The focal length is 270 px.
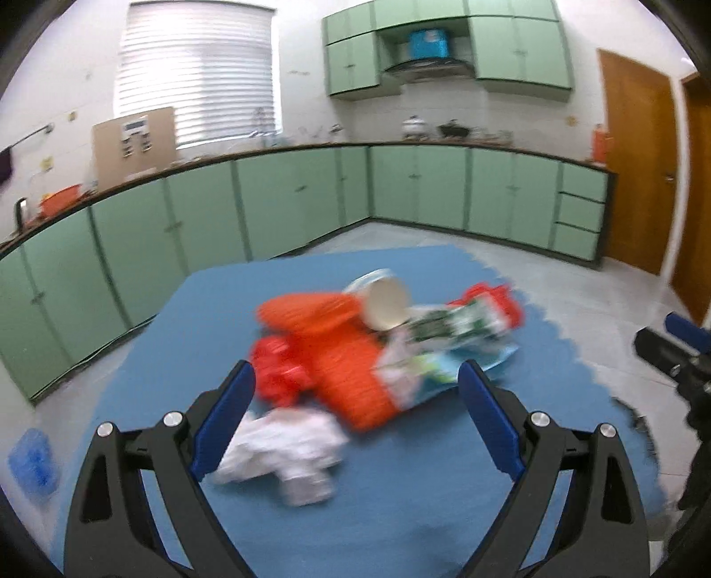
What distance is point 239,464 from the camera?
13.4cm

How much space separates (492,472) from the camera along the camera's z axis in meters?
0.141

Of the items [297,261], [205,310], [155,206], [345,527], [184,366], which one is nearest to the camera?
[345,527]

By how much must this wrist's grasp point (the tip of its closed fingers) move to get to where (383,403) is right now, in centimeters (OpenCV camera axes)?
(1.7, 4.0, 4.3)

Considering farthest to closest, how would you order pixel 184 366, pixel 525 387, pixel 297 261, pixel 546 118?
pixel 546 118
pixel 297 261
pixel 184 366
pixel 525 387

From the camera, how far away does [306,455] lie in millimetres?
135

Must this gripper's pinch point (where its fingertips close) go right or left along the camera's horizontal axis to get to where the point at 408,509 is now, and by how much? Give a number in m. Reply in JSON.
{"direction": "right", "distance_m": 0.031}

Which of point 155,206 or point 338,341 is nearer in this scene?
point 338,341

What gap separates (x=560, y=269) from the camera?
1539 millimetres

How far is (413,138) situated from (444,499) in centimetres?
259.8

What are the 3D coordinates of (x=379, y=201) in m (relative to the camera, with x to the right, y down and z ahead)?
(0.195, -0.849, 2.456)

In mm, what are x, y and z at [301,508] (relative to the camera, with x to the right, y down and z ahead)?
(-36, 138, 132)

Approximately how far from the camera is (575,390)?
0.603ft

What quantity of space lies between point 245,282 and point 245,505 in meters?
0.354

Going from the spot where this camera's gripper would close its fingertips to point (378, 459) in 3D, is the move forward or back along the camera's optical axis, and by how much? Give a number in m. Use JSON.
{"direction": "forward", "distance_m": 0.034}

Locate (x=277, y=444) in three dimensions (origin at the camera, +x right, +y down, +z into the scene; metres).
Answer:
(-0.047, 0.088, 0.136)

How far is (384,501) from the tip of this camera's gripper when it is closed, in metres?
0.099

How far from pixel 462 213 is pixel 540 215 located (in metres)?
0.641

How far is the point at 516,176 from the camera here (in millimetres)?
1630

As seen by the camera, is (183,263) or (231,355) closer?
(231,355)

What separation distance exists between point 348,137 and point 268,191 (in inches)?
64.78

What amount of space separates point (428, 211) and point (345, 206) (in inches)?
27.79

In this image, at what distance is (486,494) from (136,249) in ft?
5.016

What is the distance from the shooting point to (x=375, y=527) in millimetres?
120

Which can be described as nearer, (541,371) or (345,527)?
(345,527)

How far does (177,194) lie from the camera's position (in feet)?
3.705

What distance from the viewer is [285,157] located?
1601 millimetres
